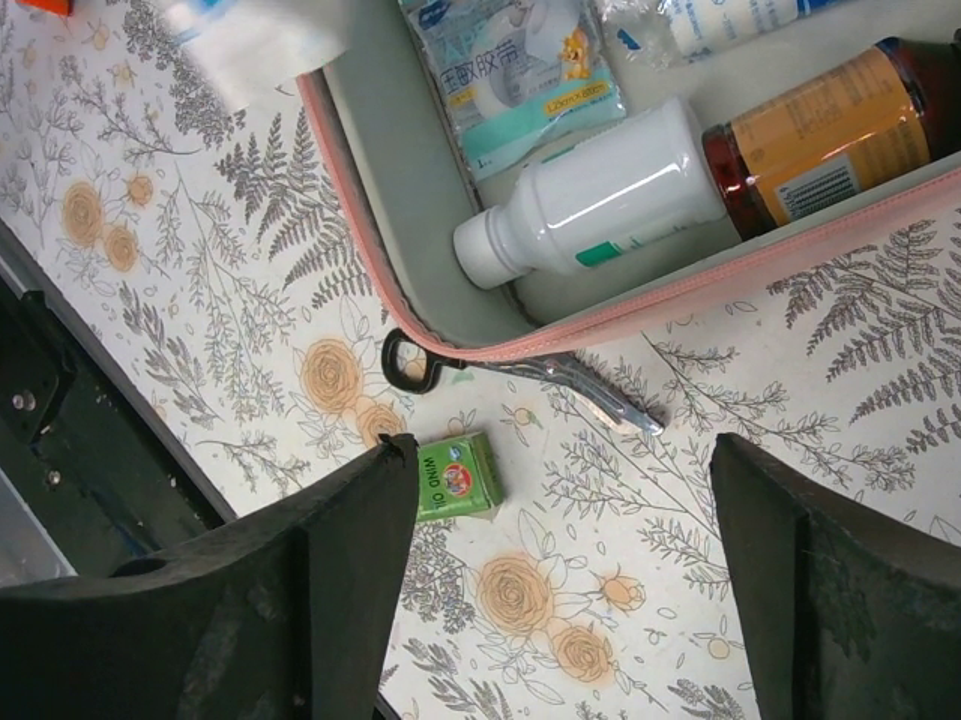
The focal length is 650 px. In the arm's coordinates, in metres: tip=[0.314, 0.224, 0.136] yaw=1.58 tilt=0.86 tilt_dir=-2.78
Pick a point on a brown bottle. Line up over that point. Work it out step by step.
Brown bottle: at (882, 116)
Where the gripper would land: (687, 385)
Gap right in the image ≈ 0.068 m
Gap up in the image ≈ 0.087 m
Image right, in the arm's axes = (cos(yaw), sin(yaw)) = (cos(1.58), sin(1.58)) = (-0.009, 1.000)
Image up, in the arm's axes = (-sin(yaw), cos(yaw)) = (-1.000, -0.009)
Move = gap right × image right + gap up × image up = 0.068 × (-0.009, 1.000) + 0.087 × (-1.000, -0.009) = (-0.088, 0.067) m
New position = tip + move = (0.314, 0.224) + (-0.088, 0.067) = (0.226, 0.291) m
Length of the move = √((-0.088)² + 0.067²) = 0.111 m
Lined up before the move (within 0.02 m)? 0.111 ≥ 0.02, so no
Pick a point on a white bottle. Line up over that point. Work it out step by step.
White bottle: at (620, 191)
Where the gripper would land: (687, 385)
Gap right in the image ≈ -0.012 m
Gap up in the image ≈ 0.071 m
Image right, in the arm's axes = (cos(yaw), sin(yaw)) = (cos(1.58), sin(1.58)) = (-0.009, 1.000)
Image up, in the arm's axes = (-sin(yaw), cos(yaw)) = (-1.000, -0.009)
Move = gap right × image right + gap up × image up = -0.012 × (-0.009, 1.000) + 0.071 × (-1.000, -0.009) = (-0.071, -0.013) m
New position = tip + move = (0.314, 0.224) + (-0.071, -0.013) = (0.243, 0.211) m
Length of the move = √((-0.071)² + (-0.013)²) = 0.072 m
Lined up before the move (within 0.02 m)? 0.072 ≥ 0.02, so no
